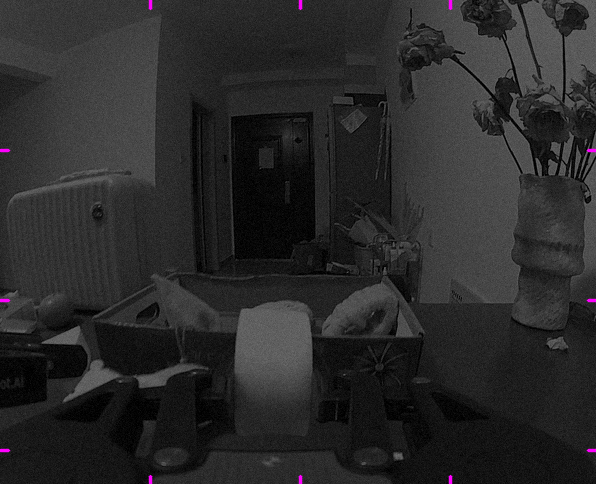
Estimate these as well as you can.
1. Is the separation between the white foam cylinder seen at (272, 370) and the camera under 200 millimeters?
yes
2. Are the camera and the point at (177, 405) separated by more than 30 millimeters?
yes
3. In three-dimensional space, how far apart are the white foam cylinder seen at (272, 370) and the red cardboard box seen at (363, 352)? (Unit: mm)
approx. 184 millimeters
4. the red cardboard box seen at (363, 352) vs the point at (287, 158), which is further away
the point at (287, 158)
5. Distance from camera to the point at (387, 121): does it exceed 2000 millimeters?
yes
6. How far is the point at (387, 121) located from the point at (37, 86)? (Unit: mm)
approx. 3643 millimeters
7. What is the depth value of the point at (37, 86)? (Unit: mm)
approx. 2589 millimeters
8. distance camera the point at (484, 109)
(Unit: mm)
approx. 492 millimeters
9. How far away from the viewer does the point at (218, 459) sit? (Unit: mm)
approx. 51 millimeters
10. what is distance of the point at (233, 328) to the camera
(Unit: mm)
approx. 474 millimeters
